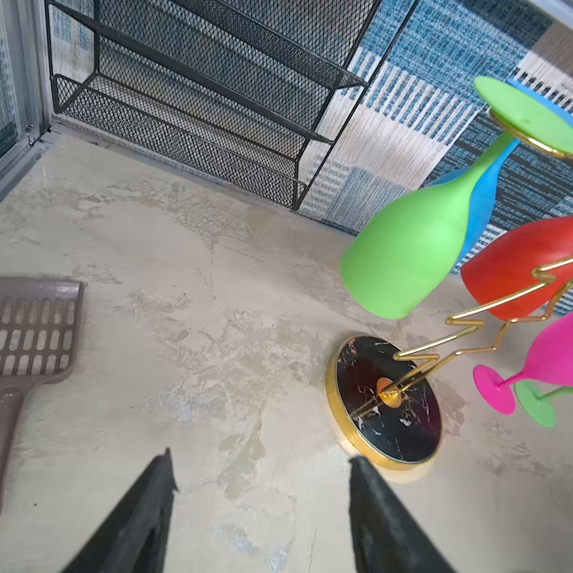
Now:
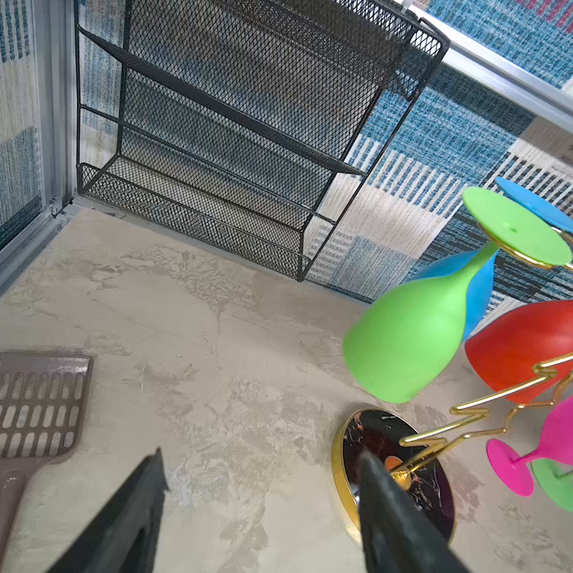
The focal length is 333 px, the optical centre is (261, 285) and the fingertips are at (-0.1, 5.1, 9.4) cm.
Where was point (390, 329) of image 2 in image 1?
[390, 240]
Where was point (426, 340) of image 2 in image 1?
[426, 249]
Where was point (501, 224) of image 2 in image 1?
[514, 115]
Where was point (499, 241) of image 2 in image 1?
[512, 128]
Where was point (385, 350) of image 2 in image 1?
[384, 261]
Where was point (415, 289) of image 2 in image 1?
[418, 198]
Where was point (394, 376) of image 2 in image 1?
[392, 289]
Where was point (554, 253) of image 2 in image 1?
[568, 142]
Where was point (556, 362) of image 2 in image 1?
[556, 266]
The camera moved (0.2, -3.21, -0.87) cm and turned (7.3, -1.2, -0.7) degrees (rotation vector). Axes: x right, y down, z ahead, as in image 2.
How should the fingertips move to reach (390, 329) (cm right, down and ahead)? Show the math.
In image 1: (390, 240)
Lens distortion: small, but non-square pixels can throw off triangulation
Depth by eye: about 27.7 cm
Right of the camera: about 10.8 cm
Down from the camera: about 3.4 cm
Offset = (right, down, depth) - fingertips = (10.8, 3.4, 27.7) - (-0.1, 5.1, 9.4) = (10.9, -1.7, 18.3) cm
Is that point where the fingertips would close? no
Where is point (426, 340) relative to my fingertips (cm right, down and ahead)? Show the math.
In image 1: (426, 249)
Lens distortion: small, but non-square pixels can throw off triangulation
Depth by eye: about 26.1 cm
Right of the camera: about 13.0 cm
Down from the camera: about 4.0 cm
Offset = (right, down, depth) - fingertips = (13.0, 4.0, 26.1) - (-0.1, 5.1, 9.4) = (13.1, -1.1, 16.7) cm
Is that point where the fingertips would close? no
